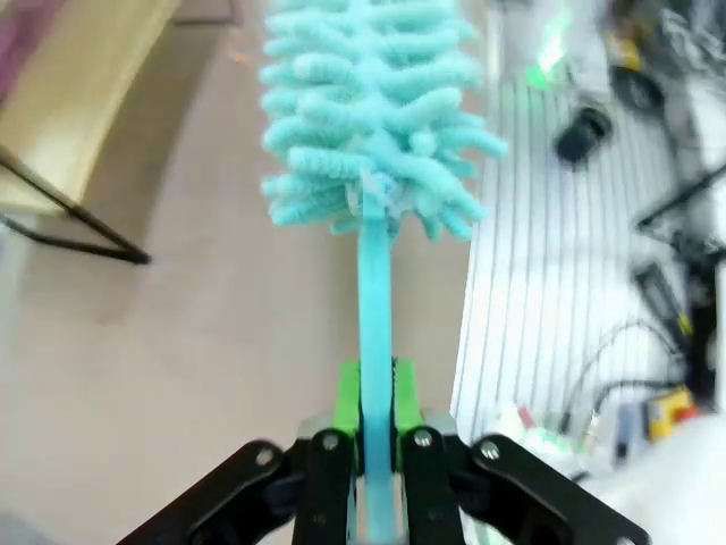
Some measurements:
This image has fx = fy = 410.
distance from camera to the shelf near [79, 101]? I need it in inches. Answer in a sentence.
It's 12.4 in away.
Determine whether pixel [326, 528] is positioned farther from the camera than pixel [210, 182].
No
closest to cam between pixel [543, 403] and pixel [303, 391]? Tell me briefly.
Going with pixel [303, 391].
